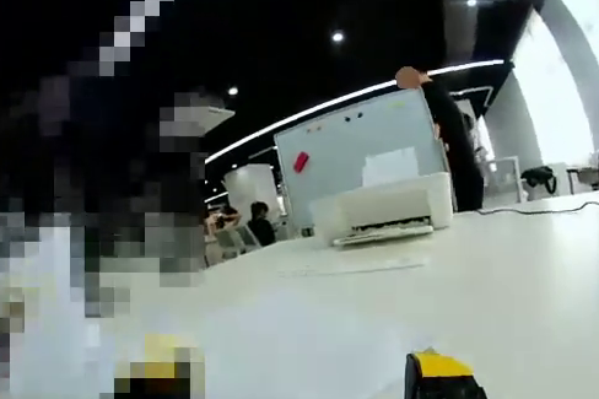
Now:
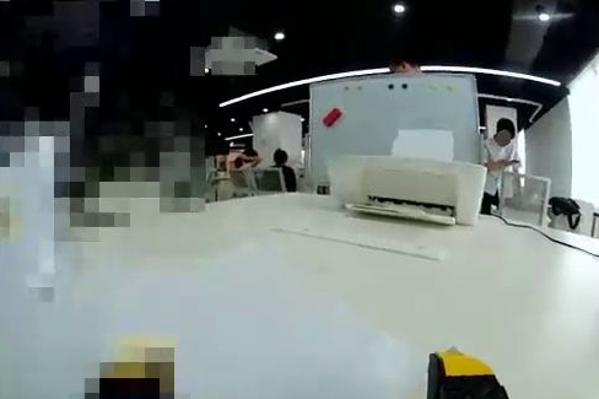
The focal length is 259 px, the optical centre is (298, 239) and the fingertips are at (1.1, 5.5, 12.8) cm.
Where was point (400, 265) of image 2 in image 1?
[393, 278]
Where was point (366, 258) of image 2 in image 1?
[363, 280]
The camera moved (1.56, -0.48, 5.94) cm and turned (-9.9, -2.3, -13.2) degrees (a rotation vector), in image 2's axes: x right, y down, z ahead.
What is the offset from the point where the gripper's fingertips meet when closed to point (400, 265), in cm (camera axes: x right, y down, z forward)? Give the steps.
Same point in image 1: (393, 278)
Lens distortion: too large to triangulate
Depth by eye ≈ 29.0 cm
Right of the camera ≈ 12.2 cm
Down from the camera ≈ 3.2 cm
Offset = (right, down, depth) - fingertips = (12.2, 3.2, 29.0) - (1.1, 5.5, 12.8) = (11.1, -2.3, 16.2) cm
Between the fingers? no
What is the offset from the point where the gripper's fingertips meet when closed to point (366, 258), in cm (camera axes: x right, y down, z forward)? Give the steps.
Same point in image 1: (363, 280)
Lens distortion: small
Corrected for the turn = (363, 280) rotated by (9.9, 2.3, 13.2) degrees = (367, 250)
Disparity in y = 250 - 258 = -8 px, too small to triangulate
Depth by eye ≈ 31.9 cm
Right of the camera ≈ 8.6 cm
Down from the camera ≈ 2.4 cm
Offset = (right, down, depth) - fingertips = (8.6, 2.4, 31.9) - (1.1, 5.5, 12.8) = (7.5, -3.1, 19.1) cm
Between the fingers? no
